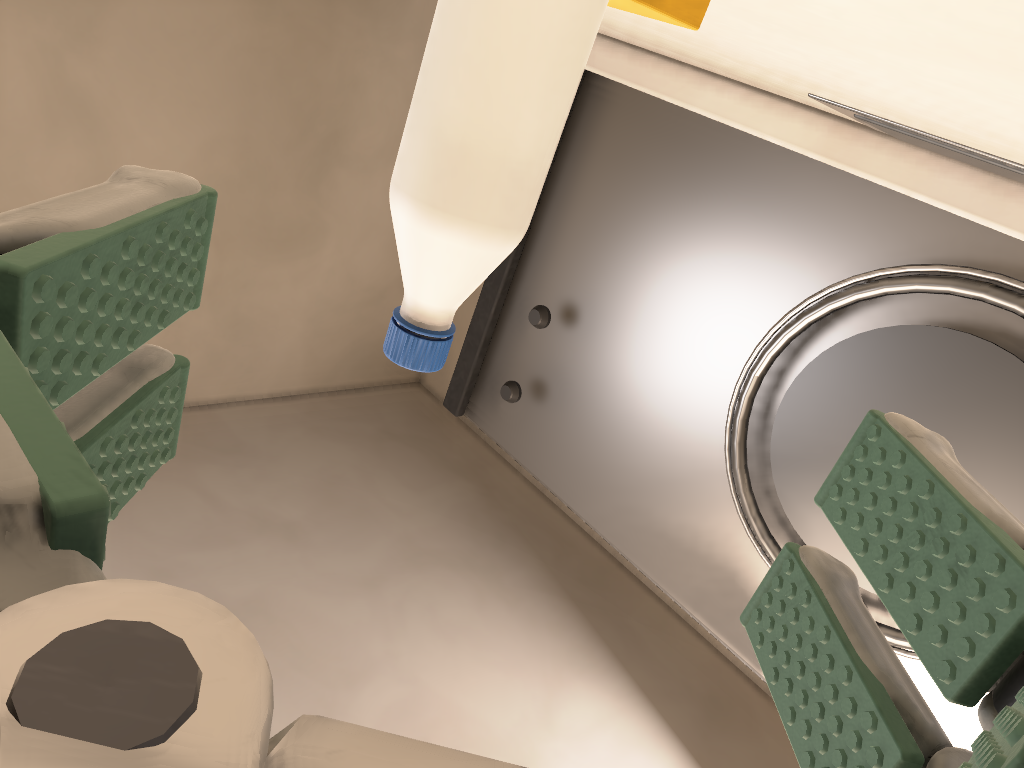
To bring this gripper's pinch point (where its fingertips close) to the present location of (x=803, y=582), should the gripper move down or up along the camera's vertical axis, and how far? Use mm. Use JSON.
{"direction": "down", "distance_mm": 27}

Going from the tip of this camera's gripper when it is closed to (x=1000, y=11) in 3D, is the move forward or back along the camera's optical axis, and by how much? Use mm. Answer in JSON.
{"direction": "forward", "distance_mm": 133}

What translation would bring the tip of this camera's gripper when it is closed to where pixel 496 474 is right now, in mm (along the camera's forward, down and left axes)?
(3023, 385, 68)

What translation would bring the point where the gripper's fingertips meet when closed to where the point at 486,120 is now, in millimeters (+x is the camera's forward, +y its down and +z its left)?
(158, -112, 10)

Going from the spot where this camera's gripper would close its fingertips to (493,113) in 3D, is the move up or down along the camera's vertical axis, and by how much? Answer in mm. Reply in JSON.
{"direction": "up", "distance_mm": 115}

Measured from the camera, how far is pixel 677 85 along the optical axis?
1.582 m

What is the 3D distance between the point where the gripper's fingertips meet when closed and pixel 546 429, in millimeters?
2067

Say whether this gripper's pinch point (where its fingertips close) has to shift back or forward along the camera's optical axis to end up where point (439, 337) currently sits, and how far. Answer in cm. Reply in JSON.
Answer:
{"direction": "forward", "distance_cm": 22.0}

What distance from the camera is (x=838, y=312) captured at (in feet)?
5.163

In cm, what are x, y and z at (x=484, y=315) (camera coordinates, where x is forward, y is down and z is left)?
(224.4, -21.2, 8.5)

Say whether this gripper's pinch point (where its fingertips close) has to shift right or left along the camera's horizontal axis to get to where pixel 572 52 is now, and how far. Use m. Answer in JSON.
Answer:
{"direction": "right", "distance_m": 0.024}

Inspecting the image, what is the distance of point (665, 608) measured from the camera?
272.9cm

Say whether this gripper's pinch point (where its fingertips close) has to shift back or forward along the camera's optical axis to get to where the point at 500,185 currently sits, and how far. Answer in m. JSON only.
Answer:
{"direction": "forward", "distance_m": 0.172}

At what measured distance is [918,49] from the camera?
0.396 metres

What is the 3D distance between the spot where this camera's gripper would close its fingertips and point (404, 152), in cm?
21.5

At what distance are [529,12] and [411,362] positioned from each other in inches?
6.35

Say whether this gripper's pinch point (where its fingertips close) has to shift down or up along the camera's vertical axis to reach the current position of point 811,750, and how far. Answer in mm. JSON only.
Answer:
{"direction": "down", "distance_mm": 49}

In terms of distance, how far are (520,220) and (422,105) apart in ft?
0.204

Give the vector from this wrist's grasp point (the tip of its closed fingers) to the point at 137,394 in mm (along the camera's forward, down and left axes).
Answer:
(-19, -7, 57)

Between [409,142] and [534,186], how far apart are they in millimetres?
56
